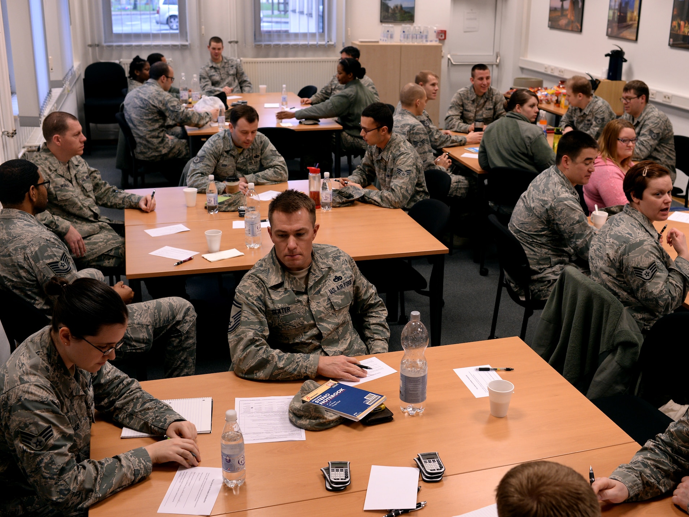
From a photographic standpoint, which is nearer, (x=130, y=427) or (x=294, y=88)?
(x=130, y=427)

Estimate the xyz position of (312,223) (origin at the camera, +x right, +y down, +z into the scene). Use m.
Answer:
(-0.14, -0.15, 2.70)

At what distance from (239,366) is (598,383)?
1572mm

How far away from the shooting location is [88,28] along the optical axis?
9.27 metres

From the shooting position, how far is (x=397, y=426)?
210 centimetres

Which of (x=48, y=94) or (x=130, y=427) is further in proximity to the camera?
(x=48, y=94)

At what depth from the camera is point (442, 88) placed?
35.4 ft

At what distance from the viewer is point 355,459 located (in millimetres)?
1936

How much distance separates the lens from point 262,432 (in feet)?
6.75

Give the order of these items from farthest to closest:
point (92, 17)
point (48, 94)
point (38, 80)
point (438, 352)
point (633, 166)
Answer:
point (92, 17)
point (48, 94)
point (38, 80)
point (633, 166)
point (438, 352)

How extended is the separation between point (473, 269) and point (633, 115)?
230 centimetres

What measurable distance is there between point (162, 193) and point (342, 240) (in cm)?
173

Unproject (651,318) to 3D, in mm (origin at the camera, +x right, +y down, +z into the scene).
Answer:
(1552, 304, 3167)

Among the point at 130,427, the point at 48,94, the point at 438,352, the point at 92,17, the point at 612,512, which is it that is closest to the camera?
the point at 612,512

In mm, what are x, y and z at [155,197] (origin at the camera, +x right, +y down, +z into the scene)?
(-1407, -457, 4667)

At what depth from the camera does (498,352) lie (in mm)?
2559

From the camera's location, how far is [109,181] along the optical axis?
7612 mm

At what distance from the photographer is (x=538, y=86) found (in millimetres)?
9377

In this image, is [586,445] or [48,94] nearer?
[586,445]

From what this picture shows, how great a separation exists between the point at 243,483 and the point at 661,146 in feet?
18.1

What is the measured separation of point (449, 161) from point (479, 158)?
1.55ft

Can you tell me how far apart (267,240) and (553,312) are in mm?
1701

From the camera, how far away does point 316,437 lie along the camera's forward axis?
2.04 m
